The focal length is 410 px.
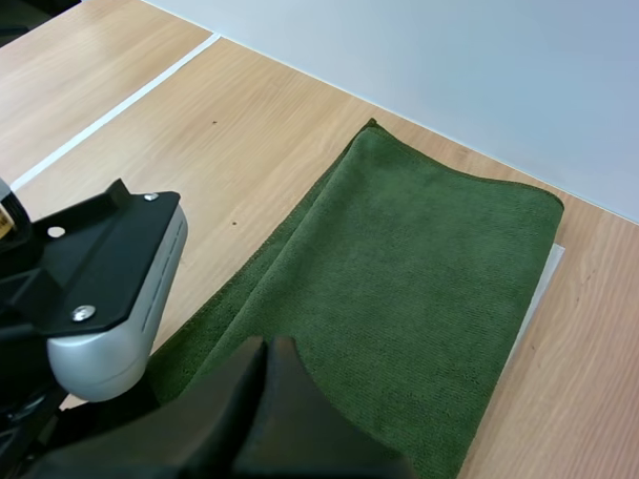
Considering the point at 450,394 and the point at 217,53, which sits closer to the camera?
the point at 450,394

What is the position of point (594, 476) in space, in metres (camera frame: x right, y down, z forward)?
(0.172, 0.148, 0.251)

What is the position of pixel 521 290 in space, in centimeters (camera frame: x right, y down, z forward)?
(15.1, 3.8, 30.2)

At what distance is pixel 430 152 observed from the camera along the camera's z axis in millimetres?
393

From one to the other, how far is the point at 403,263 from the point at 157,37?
42.7cm

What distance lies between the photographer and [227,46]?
1.610ft

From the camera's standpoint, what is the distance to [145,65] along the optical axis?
47.9 centimetres

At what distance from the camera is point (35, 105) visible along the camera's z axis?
450 mm

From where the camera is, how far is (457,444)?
0.26 metres

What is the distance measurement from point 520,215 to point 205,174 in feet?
0.94

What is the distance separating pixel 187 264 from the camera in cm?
33.9

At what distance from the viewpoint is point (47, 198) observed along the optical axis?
1.247ft

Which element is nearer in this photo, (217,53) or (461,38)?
(461,38)

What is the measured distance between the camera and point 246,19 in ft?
1.50

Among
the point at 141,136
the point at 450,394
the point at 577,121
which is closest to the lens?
the point at 450,394

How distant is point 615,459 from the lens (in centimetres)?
25.5

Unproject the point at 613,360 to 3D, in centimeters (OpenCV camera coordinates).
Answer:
(20.9, 8.7, 28.6)

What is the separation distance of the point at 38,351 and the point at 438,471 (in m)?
0.23

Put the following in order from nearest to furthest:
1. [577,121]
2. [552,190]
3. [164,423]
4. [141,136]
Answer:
[164,423] → [577,121] → [552,190] → [141,136]

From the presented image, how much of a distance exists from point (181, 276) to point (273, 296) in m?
0.08

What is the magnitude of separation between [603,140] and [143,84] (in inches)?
17.92

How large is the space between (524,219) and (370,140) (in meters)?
0.15

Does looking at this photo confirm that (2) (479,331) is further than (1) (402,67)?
No
